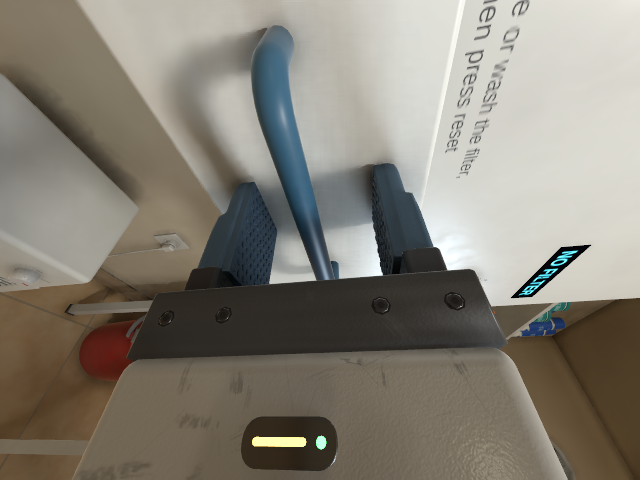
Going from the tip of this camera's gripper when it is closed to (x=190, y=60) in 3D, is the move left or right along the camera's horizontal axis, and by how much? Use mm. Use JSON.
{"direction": "left", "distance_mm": 43}

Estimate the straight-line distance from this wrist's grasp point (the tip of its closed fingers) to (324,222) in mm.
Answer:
16

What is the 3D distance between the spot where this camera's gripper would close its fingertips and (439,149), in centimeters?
13.9

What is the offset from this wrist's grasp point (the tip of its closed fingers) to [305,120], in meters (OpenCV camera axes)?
(-0.005, -0.027, -0.034)

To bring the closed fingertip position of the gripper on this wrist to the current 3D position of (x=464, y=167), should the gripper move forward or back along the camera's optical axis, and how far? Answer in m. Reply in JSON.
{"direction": "forward", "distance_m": 0.089}

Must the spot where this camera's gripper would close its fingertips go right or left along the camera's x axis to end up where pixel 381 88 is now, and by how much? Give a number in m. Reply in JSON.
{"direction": "right", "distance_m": 0.023}

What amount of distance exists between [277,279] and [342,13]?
0.163 m

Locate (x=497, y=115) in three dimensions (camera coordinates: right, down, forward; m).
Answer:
(0.135, -0.095, 0.183)

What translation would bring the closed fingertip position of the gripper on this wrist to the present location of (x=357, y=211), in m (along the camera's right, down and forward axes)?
(0.022, 0.004, 0.005)

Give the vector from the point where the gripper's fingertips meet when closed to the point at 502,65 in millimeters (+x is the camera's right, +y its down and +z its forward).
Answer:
(121, -94, 29)

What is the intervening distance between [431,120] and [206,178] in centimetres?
10.4

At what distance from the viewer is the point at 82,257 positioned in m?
0.514

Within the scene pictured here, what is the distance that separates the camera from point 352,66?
8.2 cm

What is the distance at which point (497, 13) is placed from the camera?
0.457 ft

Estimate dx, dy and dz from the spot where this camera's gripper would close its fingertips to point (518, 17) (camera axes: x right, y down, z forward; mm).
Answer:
(116, -109, 11)

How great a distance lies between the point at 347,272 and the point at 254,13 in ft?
0.499

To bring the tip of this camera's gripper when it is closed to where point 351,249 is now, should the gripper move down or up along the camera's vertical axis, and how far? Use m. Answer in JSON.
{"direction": "down", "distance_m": 0.027}

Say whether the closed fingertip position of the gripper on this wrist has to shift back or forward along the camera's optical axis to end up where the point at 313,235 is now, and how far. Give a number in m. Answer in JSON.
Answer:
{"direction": "back", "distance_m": 0.032}

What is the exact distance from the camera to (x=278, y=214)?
13.7 cm

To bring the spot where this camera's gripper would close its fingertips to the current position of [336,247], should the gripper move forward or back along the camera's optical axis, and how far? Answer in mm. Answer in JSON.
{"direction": "forward", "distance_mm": 31}
